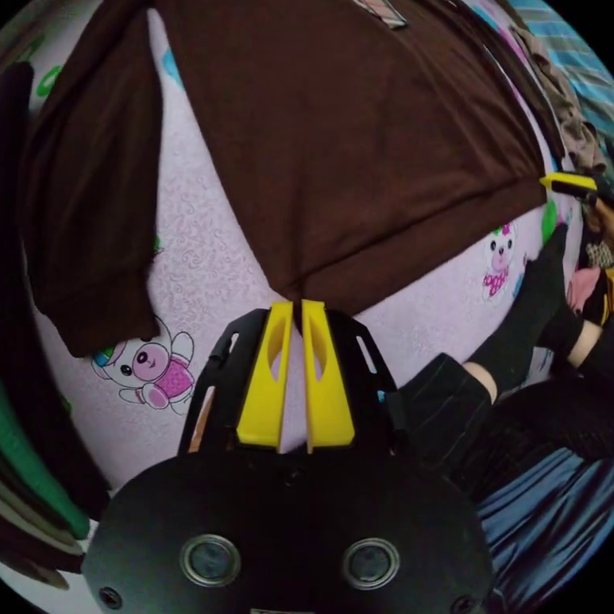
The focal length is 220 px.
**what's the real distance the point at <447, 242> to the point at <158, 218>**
29.5 centimetres

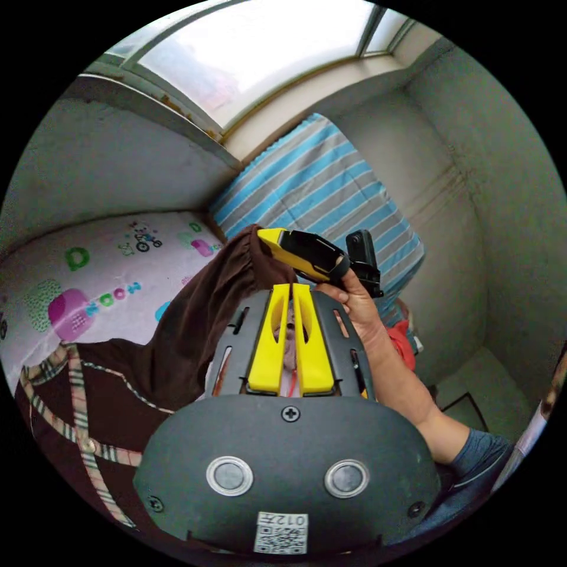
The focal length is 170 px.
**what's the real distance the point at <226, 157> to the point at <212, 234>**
48.9 centimetres

